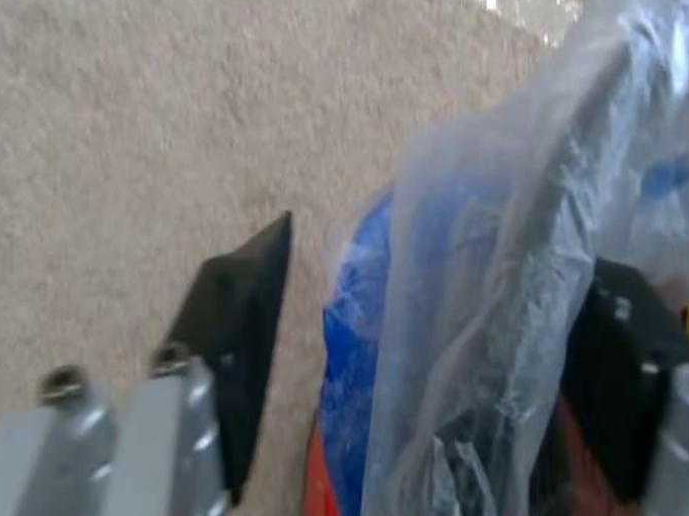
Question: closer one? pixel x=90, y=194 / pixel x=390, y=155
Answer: Pixel x=90, y=194

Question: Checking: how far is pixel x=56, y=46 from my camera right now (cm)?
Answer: 31.8 centimetres

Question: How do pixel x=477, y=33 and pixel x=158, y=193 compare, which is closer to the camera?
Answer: Pixel x=158, y=193

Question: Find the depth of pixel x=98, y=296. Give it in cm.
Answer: 30.1 centimetres

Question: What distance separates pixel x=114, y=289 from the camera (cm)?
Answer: 30.4 centimetres

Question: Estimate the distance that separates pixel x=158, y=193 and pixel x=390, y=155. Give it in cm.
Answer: 15.7 centimetres

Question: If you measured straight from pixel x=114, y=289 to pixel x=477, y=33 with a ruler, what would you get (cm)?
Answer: 29.3 centimetres

